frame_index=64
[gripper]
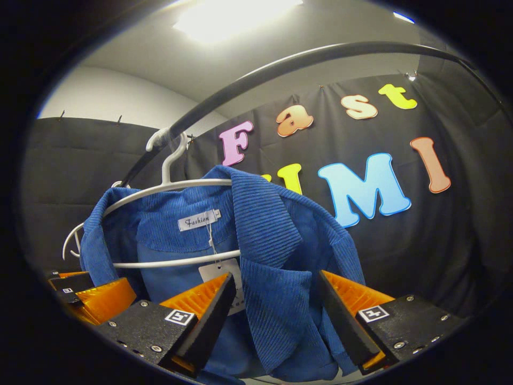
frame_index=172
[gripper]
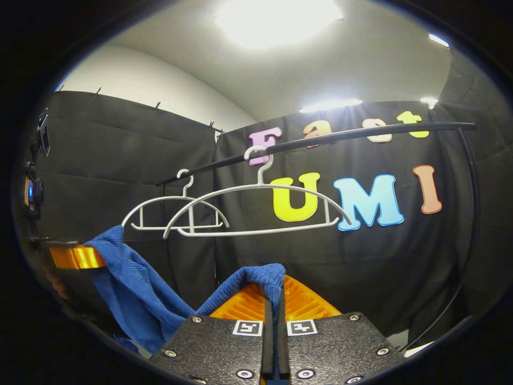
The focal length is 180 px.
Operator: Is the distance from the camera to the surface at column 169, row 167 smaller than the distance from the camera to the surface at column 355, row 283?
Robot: no
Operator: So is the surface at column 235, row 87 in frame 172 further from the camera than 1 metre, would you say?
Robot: yes
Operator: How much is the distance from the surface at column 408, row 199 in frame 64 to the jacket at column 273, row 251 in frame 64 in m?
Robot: 0.63
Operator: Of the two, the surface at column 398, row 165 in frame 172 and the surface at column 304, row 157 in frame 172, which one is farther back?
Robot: surface at column 304, row 157 in frame 172
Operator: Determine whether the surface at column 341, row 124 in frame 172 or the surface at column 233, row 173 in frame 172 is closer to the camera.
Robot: surface at column 341, row 124 in frame 172
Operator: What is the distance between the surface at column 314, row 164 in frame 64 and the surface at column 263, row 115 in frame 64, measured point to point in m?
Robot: 0.57
